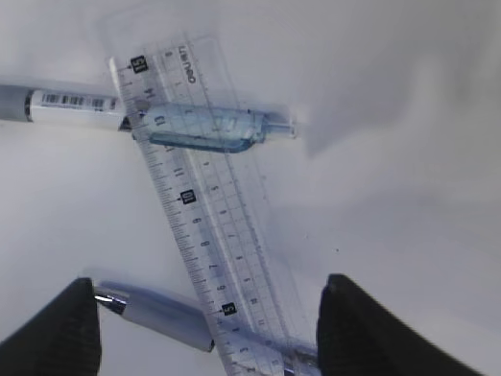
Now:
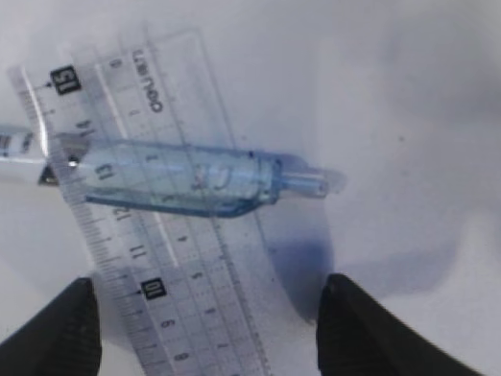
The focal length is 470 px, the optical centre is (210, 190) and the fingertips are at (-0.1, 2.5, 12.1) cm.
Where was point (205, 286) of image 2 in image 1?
[220, 195]
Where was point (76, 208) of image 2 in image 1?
[141, 144]
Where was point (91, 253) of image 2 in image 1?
[150, 173]
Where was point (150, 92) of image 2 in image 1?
[188, 71]
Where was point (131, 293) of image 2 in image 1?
[174, 200]
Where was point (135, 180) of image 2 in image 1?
[178, 126]
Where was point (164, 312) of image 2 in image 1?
[195, 212]
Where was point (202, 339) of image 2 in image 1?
[218, 231]
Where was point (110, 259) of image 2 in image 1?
[162, 177]
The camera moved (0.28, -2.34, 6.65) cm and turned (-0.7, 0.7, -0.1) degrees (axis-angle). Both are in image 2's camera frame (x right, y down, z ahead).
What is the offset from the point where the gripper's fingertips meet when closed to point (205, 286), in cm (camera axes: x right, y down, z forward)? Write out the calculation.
Match in image 1: (220, 195)
Lens distortion: small
Corrected for the turn = (220, 195) rotated by (0.7, -0.7, 0.1) degrees = (214, 189)
Parallax in y = 189 - 286 = -97 px
Pixels from centre = 189 - 190 = -1 px
Depth = (focal length × move down - pixels from centre × move ahead) / parallax = (470 × (-2.34) - (-1) × 6.65) / (-97) = (-1099.8 - (-6.65)) / (-97) = -1093.15 / (-97) = 11.3 cm
Right of the camera = (x - centre x) × depth / focal length = (205 - 210) × 11.3 / 470 = -0.1 cm
Down from the camera = (y - centre y) × depth / focal length = (286 - 190) × 11.3 / 470 = 2.3 cm
Offset = (right, down, depth) - fingertips = (-0.1, 2.3, 11.3) - (-0.1, 2.5, 12.1) = (0.0, -0.2, -0.8) cm
Between the fingers? yes
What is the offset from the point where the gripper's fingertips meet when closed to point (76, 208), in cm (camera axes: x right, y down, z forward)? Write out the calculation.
Match in image 1: (141, 144)
Lens distortion: small
Corrected for the turn = (141, 144) rotated by (0.7, -0.7, 0.1) degrees = (135, 138)
Parallax in y = 138 - 208 = -70 px
Pixels from centre = 138 - 190 = -52 px
Depth = (focal length × move down - pixels from centre × move ahead) / parallax = (470 × (-2.34) - (-52) × 6.65) / (-70) = (-1099.8 - (-345.8)) / (-70) = -754 / (-70) = 10.8 cm
Right of the camera = (x - centre x) × depth / focal length = (76 - 210) × 10.8 / 470 = -3.1 cm
Down from the camera = (y - centre y) × depth / focal length = (208 - 190) × 10.8 / 470 = 0.4 cm
Offset = (right, down, depth) - fingertips = (-3.1, 0.4, 10.8) - (-0.1, 2.5, 12.1) = (-3.0, -2.1, -1.3) cm
Between the fingers? no
